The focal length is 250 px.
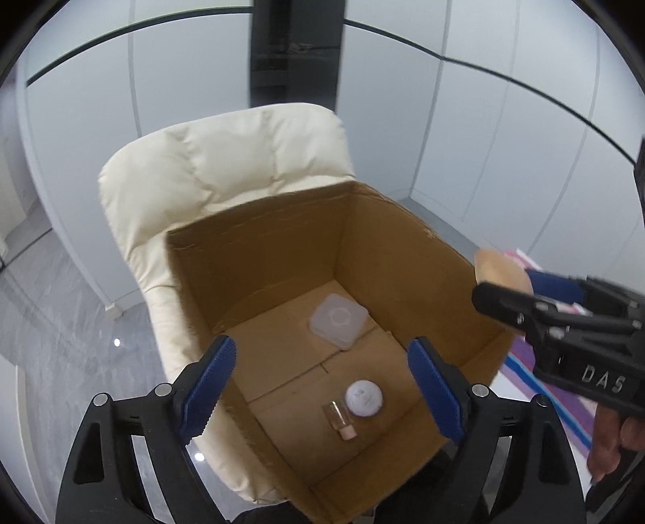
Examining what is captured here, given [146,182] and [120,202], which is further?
[146,182]

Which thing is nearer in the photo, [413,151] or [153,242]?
[153,242]

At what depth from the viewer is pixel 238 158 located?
0.411 metres

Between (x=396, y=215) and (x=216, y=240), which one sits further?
(x=396, y=215)

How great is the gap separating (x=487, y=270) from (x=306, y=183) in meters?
0.441

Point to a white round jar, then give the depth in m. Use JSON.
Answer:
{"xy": [364, 398], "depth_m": 0.320}

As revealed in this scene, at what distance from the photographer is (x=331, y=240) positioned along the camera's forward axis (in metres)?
0.417

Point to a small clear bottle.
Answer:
(341, 417)

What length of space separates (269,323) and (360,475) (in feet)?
0.937

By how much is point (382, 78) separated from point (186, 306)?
3.964ft

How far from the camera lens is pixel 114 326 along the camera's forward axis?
79.0 cm

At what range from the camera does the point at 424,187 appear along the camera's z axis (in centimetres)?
149.7

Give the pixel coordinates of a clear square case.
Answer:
(339, 321)

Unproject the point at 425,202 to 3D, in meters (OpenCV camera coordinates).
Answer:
(0.720, -0.479, 1.547)

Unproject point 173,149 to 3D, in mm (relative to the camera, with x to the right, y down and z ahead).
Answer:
(-250, -209, 330)

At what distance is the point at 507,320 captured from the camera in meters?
0.097

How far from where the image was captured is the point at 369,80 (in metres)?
0.832

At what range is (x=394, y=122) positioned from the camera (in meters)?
1.092

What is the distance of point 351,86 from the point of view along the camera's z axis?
32.10 inches

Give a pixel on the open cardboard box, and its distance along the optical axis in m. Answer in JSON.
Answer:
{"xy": [403, 262], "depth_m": 0.334}

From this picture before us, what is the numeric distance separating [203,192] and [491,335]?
0.501 meters

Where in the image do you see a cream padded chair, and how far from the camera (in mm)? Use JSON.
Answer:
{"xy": [226, 169], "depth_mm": 404}
